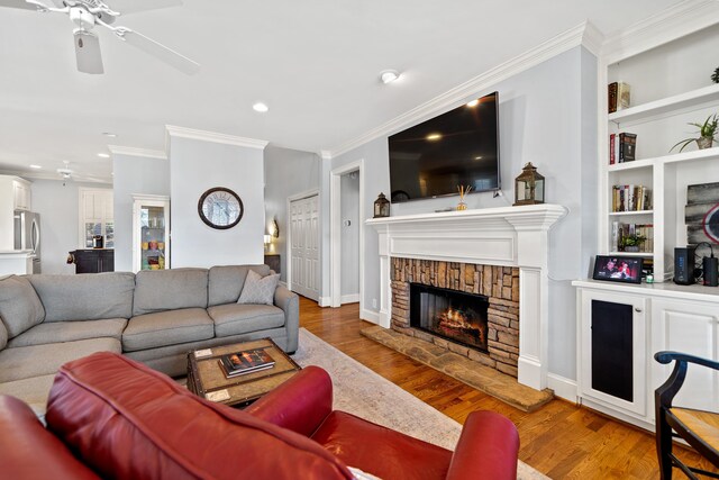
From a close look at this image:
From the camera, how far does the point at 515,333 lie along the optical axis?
2.57m

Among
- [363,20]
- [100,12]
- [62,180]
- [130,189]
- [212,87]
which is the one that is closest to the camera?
[100,12]

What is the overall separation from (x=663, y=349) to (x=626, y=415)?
515 mm

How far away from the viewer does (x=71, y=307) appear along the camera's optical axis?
107 inches

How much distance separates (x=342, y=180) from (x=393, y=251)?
2119 millimetres

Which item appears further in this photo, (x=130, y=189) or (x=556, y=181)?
(x=130, y=189)

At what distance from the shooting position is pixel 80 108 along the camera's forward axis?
352 cm

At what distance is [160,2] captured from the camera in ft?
5.31

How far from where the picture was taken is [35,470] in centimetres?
43

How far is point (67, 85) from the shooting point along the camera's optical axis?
299cm

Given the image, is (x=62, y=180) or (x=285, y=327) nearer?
(x=285, y=327)

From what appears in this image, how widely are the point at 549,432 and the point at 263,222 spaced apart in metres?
4.06

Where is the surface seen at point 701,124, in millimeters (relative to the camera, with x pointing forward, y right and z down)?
(2070, 2231, -755)

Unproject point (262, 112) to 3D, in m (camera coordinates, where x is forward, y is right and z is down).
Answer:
(3.62, -1.11, -1.45)

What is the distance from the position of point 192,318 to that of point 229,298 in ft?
1.95

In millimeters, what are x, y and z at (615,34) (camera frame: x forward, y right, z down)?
(2266, 1824, -1467)

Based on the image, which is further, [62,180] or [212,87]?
[62,180]

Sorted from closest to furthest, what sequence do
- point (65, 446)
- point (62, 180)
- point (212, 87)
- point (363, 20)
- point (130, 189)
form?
point (65, 446) → point (363, 20) → point (212, 87) → point (130, 189) → point (62, 180)

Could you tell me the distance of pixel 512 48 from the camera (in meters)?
2.44

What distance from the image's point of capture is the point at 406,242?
3.65 metres

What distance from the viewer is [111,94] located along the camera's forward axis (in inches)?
125

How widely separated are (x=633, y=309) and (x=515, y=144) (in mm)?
1459

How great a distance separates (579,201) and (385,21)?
183 centimetres
